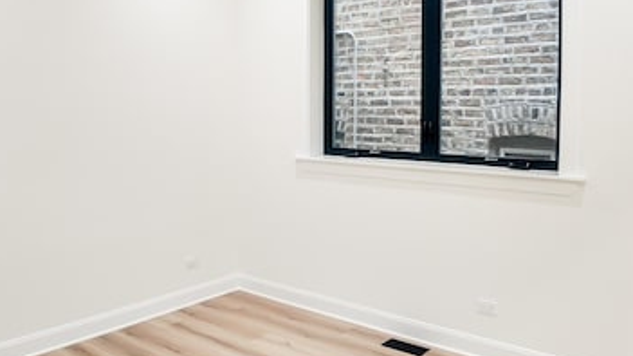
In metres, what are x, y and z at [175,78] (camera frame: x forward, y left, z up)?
(4.16, 1.00, 0.71)

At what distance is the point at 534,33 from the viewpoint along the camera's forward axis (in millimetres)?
3237

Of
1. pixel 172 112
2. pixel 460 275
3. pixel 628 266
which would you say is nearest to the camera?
pixel 628 266

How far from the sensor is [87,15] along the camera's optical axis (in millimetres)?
3633

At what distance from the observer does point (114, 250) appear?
12.8 ft

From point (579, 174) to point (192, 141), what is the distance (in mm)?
2625

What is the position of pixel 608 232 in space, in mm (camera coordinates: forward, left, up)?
(2911, -1453, -267)

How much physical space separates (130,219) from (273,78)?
1.41 m

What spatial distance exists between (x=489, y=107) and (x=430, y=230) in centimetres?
81

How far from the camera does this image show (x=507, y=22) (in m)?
3.33

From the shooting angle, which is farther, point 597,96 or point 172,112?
point 172,112

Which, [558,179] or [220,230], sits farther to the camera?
[220,230]

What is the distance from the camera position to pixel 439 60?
362 centimetres

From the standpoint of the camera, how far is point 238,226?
15.2 ft

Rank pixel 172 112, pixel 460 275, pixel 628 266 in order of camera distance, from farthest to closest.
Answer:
pixel 172 112 > pixel 460 275 > pixel 628 266

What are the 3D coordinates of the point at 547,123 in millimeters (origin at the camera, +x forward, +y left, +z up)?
(3247, -1287, 303)

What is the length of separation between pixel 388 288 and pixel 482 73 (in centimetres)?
146

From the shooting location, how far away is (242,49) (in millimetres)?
4480

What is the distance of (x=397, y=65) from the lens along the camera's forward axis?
3.86 metres

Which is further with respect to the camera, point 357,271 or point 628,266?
point 357,271

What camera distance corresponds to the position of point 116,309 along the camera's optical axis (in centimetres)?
393

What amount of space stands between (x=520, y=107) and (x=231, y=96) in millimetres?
2189

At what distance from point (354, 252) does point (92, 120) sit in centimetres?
189
